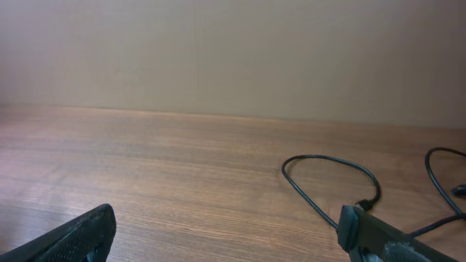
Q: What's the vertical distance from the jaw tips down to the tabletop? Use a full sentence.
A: The tool tip's height over the tabletop is 18.2 cm.
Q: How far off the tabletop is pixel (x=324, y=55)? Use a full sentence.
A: Pixel (x=324, y=55) is 16.0 cm above the tabletop.
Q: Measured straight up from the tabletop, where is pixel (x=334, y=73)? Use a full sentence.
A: Pixel (x=334, y=73) is 11.9 cm above the tabletop.
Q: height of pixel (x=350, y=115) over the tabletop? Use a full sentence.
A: Measured up from the tabletop, pixel (x=350, y=115) is at 1.6 cm.
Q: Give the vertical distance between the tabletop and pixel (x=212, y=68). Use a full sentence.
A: Pixel (x=212, y=68) is 12.5 cm above the tabletop.
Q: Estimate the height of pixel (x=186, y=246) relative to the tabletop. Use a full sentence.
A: Pixel (x=186, y=246) is 0.0 cm above the tabletop.
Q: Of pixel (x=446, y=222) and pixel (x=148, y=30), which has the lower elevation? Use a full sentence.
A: The one that's lower is pixel (x=446, y=222).
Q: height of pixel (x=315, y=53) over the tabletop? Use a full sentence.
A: Relative to the tabletop, the height of pixel (x=315, y=53) is 16.3 cm.
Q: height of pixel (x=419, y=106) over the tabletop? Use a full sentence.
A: Measured up from the tabletop, pixel (x=419, y=106) is at 4.9 cm.
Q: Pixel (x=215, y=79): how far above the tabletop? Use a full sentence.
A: Measured up from the tabletop, pixel (x=215, y=79) is at 9.7 cm.
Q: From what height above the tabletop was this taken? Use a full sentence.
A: The camera is 25.6 cm above the tabletop.
